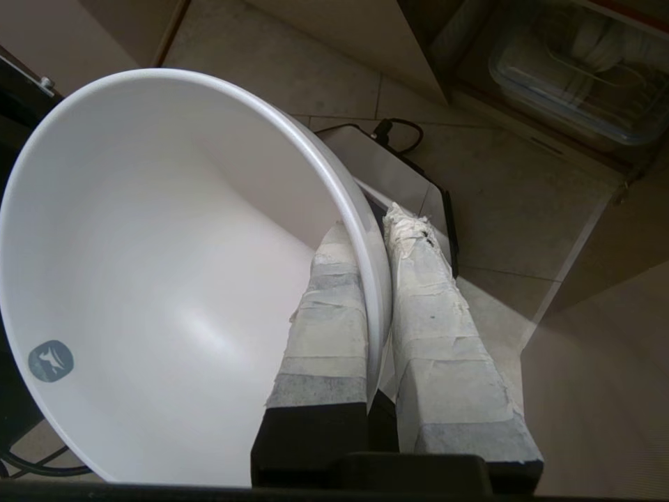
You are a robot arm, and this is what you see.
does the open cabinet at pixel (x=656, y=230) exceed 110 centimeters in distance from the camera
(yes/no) No
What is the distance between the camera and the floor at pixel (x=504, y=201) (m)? Around 1.029 meters.
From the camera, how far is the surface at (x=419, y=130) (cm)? Approximately 106.0 centimeters.
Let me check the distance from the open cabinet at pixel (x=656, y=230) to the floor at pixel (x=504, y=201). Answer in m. Close to 0.528 meters.
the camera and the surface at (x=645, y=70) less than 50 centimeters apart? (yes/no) No
